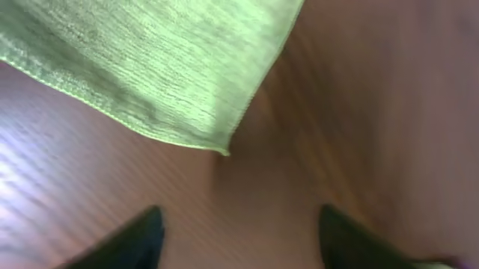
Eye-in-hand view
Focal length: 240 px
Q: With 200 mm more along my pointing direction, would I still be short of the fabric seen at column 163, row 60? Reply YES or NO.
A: NO.
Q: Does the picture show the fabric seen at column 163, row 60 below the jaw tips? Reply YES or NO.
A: NO.
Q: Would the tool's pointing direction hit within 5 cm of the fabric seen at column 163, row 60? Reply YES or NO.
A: NO.
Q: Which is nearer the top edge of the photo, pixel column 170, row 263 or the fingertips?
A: The fingertips.
